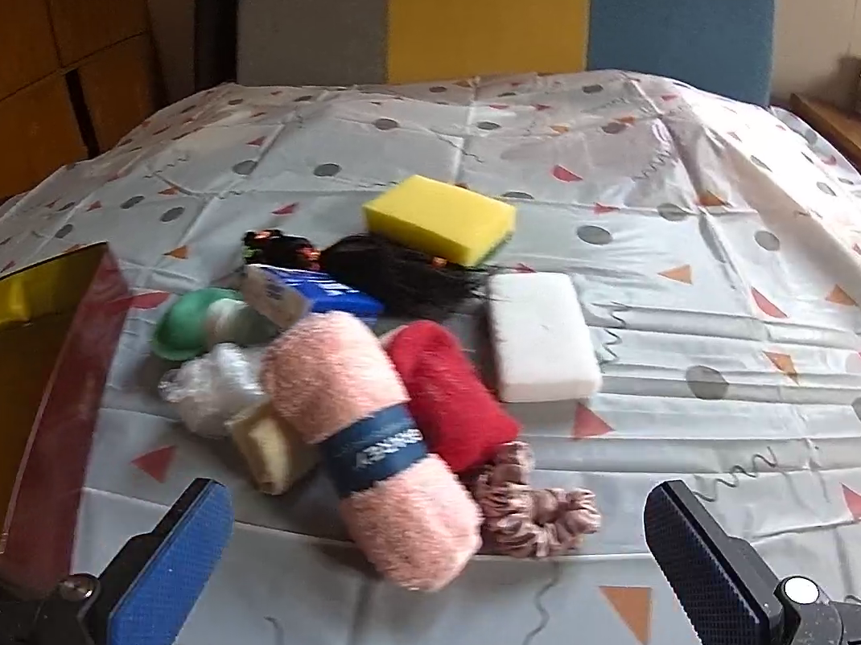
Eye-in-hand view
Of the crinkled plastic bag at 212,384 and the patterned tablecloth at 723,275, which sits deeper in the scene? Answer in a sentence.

Looking at the crinkled plastic bag at 212,384 and the patterned tablecloth at 723,275, the one further back is the patterned tablecloth.

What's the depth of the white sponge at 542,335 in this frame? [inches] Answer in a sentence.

The camera sees the white sponge at 542,335 at a depth of 11.4 in.

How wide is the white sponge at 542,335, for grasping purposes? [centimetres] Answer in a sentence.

To grasp the white sponge at 542,335, the gripper must open about 6.2 cm.

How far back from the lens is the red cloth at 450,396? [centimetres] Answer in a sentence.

The distance from the camera to the red cloth at 450,396 is 23.7 cm.

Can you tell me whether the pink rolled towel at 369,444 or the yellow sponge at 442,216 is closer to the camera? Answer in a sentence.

When the pink rolled towel at 369,444 and the yellow sponge at 442,216 are compared by distance to the camera, the closer is the pink rolled towel.

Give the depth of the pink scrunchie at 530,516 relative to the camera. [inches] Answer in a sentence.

The z-distance from the camera to the pink scrunchie at 530,516 is 8.2 in.

